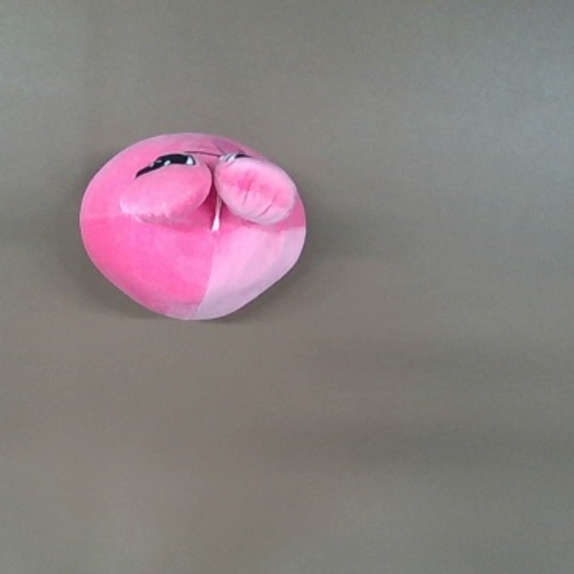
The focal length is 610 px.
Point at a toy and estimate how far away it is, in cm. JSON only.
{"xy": [191, 220], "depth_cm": 41.1}
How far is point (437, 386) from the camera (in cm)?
62.5
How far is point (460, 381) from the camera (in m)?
0.623
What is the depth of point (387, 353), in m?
0.614
